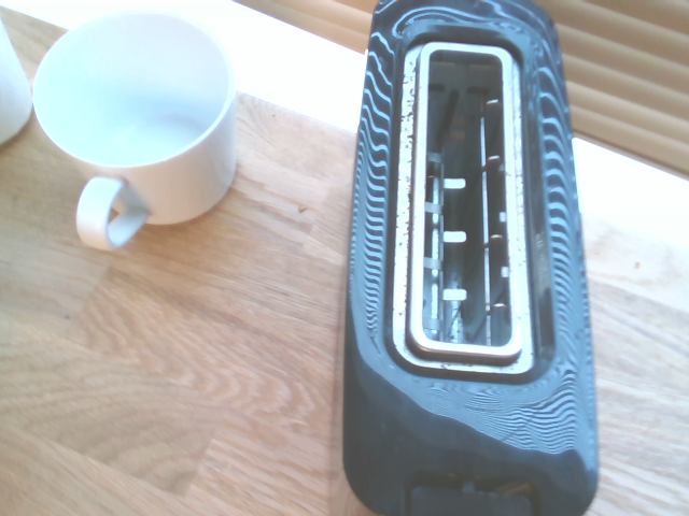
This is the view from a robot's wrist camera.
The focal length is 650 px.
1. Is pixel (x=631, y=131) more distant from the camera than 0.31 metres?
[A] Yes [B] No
[A] Yes
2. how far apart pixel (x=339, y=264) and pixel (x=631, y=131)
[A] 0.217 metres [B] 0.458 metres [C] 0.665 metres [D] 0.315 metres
[A] 0.217 metres
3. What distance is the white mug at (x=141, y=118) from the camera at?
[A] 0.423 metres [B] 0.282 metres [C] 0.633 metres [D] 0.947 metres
[A] 0.423 metres
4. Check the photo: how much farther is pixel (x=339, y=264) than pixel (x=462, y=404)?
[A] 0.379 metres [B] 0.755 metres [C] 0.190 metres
[C] 0.190 metres
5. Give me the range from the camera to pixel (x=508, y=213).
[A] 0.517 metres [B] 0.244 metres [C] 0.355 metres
[B] 0.244 metres
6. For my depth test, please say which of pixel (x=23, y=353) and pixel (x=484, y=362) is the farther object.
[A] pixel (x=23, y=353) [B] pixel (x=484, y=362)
[A] pixel (x=23, y=353)
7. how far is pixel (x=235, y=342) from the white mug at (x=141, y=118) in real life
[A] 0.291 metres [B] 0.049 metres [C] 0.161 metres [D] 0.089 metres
[C] 0.161 metres
